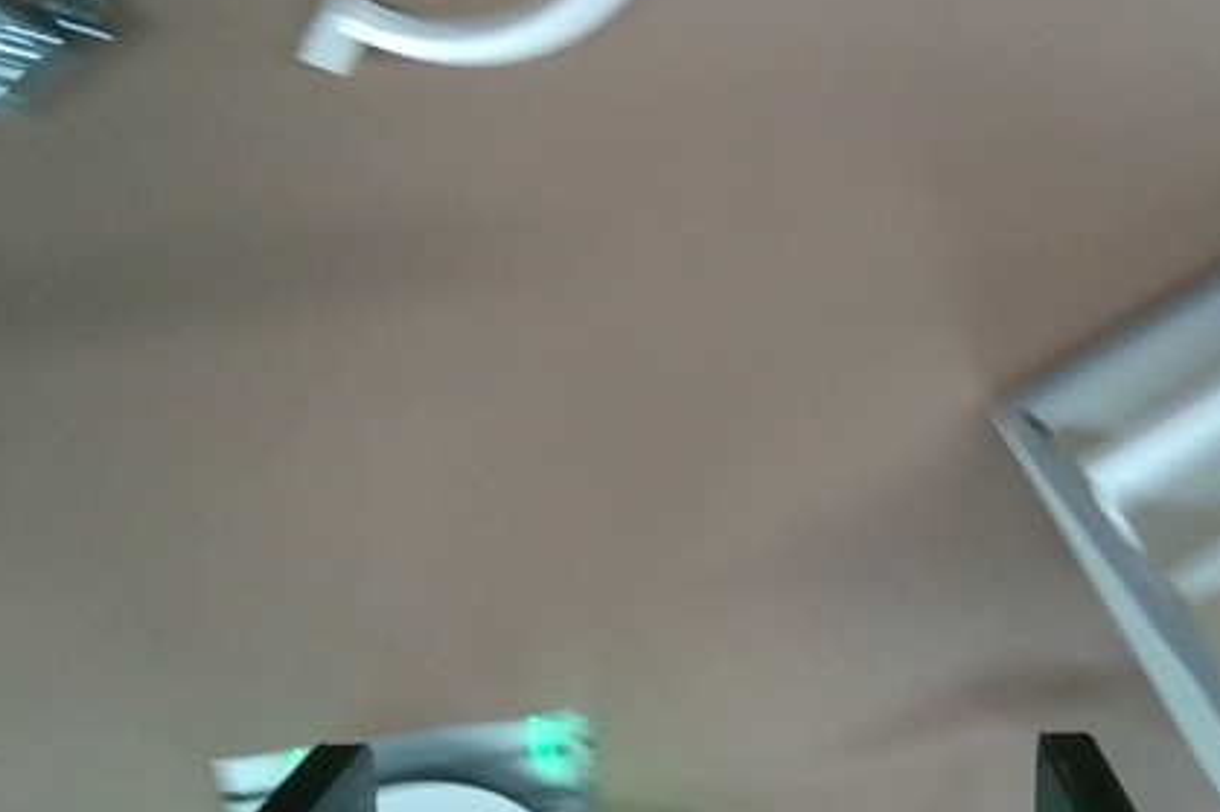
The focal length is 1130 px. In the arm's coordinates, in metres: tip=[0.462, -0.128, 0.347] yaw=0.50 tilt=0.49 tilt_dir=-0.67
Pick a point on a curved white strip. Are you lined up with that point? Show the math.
Curved white strip: pixel (350, 27)
Where the gripper would land: (578, 64)
Error right in the image ≈ -0.085 m
Error up in the image ≈ 0.025 m
Image right, in the arm's axes = (cos(yaw), sin(yaw)) = (cos(0.50), sin(0.50)) = (0.878, 0.479)
Image up, in the arm's axes = (-sin(yaw), cos(yaw)) = (-0.479, 0.878)
Move = error right × image right + error up × image up = -0.085 × (0.878, 0.479) + 0.025 × (-0.479, 0.878) = (-0.087, -0.019) m
Target = tip + move = (0.462, -0.128) + (-0.087, -0.019) = (0.375, -0.147) m
Length of the move = √((-0.087)² + (-0.019)²) = 0.089 m
Lined up (within 0.02 m)? 0.089 ≥ 0.02, so no
